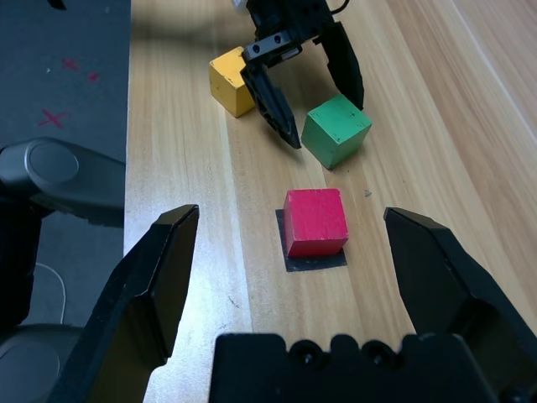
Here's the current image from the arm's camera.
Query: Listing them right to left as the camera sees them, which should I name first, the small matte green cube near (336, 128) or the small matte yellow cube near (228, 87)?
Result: The small matte green cube
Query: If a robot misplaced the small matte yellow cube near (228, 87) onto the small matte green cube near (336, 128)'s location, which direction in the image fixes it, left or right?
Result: Left
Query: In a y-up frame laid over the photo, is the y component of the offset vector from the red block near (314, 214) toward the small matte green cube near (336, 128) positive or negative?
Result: Positive
